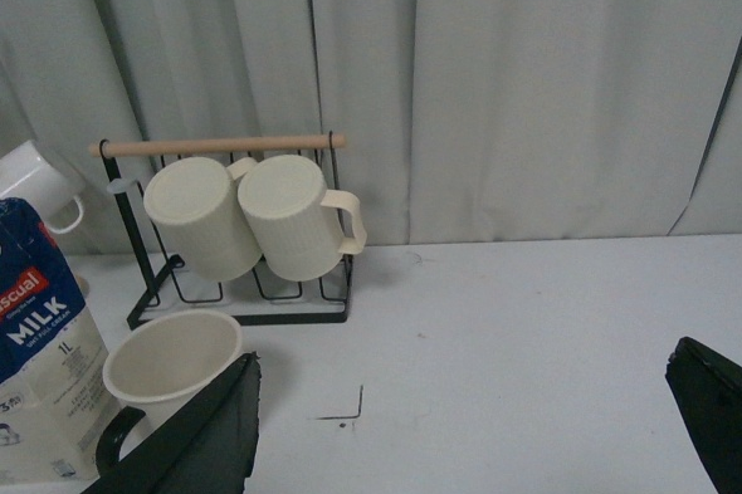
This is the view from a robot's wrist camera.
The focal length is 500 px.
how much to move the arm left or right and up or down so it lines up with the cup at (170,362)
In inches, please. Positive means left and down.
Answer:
+7.6, +8.2
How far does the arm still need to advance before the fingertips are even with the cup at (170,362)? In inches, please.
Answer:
8.5
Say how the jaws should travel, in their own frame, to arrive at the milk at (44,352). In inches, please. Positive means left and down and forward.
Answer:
+9.1, +5.6, +6.2
